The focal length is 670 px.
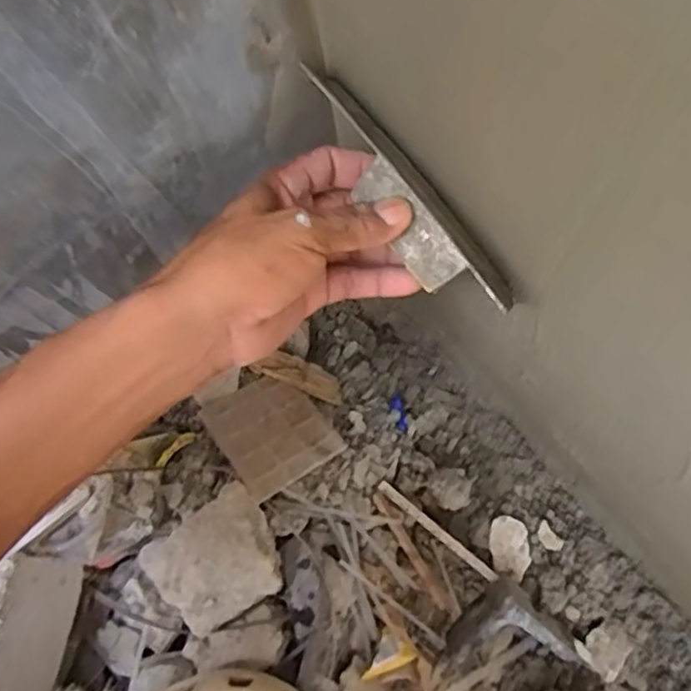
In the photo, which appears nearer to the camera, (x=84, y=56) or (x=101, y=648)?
(x=84, y=56)

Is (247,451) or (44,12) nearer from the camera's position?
(44,12)

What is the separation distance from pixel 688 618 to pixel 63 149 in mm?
573

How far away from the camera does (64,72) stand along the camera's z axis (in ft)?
0.88

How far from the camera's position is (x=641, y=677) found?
55.3 centimetres

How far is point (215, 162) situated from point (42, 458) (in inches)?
7.07

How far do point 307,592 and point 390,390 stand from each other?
19.1cm

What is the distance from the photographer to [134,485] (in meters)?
0.54

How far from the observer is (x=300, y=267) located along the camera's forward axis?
0.31 meters

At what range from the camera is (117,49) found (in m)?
0.28

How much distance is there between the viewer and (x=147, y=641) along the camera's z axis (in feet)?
1.80

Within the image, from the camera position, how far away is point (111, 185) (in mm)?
340

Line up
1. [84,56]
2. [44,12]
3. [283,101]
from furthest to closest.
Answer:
1. [283,101]
2. [84,56]
3. [44,12]

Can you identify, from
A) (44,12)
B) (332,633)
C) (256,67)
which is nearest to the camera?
(44,12)

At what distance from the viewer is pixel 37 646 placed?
50.2cm

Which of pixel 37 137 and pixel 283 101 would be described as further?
pixel 283 101

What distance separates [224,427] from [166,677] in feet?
0.59

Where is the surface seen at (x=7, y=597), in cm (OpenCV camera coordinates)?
(-22.0, 16.2, 48.4)

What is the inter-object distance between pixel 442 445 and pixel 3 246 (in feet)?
1.36

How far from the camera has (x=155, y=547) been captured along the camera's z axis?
1.776 feet

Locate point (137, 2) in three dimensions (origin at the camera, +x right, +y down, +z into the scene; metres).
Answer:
(-0.083, -0.138, 0.263)

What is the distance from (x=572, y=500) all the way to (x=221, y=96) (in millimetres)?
450

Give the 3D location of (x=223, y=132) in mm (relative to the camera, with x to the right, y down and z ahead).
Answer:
(-67, -118, 365)
